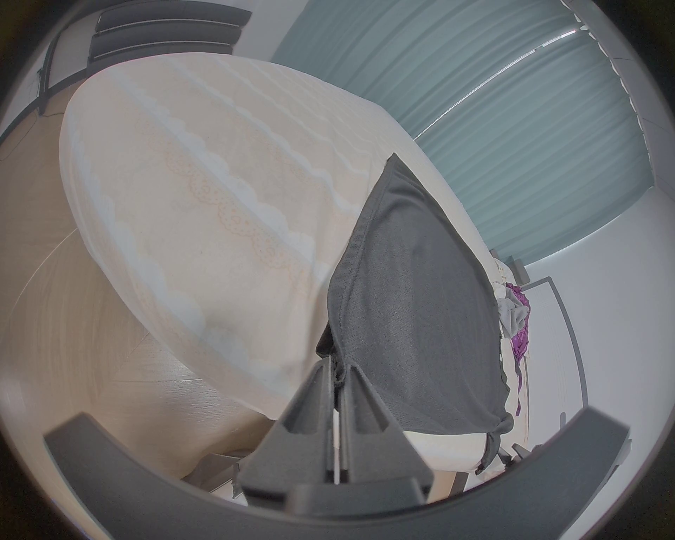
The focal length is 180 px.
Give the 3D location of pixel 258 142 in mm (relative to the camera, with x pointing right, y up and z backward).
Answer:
(-70, 113, -133)

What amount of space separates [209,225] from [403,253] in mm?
177

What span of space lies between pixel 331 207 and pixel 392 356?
133 millimetres

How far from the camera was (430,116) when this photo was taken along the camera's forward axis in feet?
3.54

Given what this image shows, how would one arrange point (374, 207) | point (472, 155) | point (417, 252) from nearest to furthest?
point (374, 207) → point (417, 252) → point (472, 155)

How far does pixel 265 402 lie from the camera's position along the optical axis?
0.09 meters

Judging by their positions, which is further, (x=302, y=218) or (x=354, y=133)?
(x=354, y=133)

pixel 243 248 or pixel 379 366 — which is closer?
pixel 243 248

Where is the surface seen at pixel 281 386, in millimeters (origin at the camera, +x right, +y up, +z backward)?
(-33, -68, -94)

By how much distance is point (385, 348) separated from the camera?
12.8cm

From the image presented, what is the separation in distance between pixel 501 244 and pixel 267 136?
2.21 meters

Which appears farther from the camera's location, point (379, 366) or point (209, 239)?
point (379, 366)

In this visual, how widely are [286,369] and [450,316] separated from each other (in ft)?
0.72

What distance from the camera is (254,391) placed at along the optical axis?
0.293 ft

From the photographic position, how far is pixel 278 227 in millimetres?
116

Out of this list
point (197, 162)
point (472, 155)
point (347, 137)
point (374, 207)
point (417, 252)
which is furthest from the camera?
point (472, 155)

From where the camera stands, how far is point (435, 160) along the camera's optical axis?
1.30 m

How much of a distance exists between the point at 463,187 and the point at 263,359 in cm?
187.3

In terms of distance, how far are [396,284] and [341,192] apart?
10.5cm

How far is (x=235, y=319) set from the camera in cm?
8.6

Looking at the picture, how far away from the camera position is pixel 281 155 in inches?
5.66

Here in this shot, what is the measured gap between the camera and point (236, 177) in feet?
0.36

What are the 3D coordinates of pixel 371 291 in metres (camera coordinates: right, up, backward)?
(0.026, -0.017, -0.141)
